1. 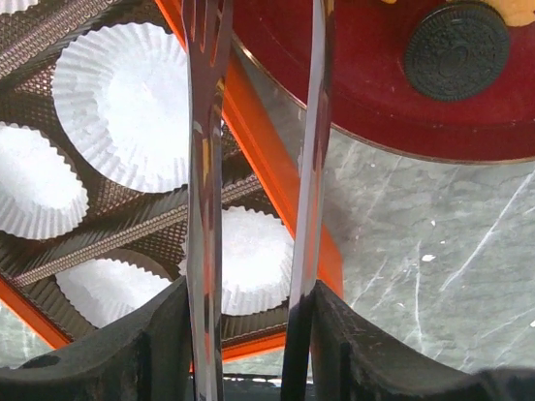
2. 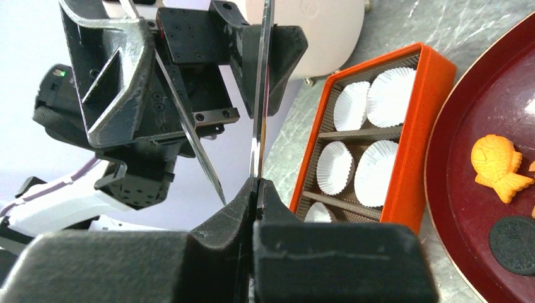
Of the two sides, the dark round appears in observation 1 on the right.
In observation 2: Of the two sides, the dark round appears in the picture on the right.
